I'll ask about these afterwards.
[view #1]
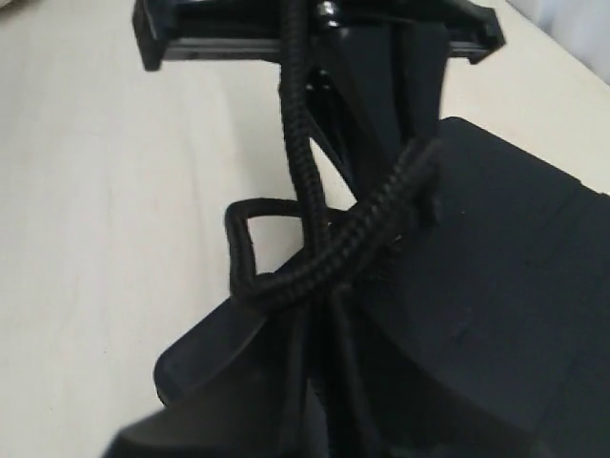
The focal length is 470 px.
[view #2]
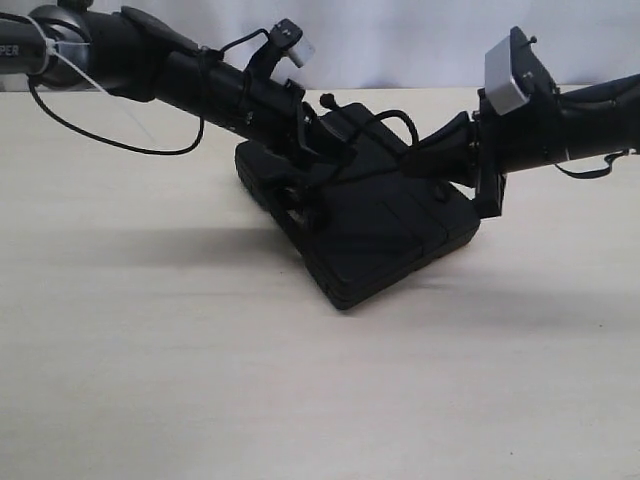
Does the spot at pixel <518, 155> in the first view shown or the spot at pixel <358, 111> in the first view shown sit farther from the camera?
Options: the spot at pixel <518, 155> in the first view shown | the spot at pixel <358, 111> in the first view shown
the spot at pixel <518, 155> in the first view shown
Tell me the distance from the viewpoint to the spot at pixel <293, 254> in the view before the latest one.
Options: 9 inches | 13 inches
13 inches
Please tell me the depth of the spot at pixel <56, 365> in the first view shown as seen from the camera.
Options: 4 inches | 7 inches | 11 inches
11 inches
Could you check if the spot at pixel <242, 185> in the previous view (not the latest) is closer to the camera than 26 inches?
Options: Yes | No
Yes
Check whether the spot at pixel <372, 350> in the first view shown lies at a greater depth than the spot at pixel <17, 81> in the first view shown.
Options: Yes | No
No
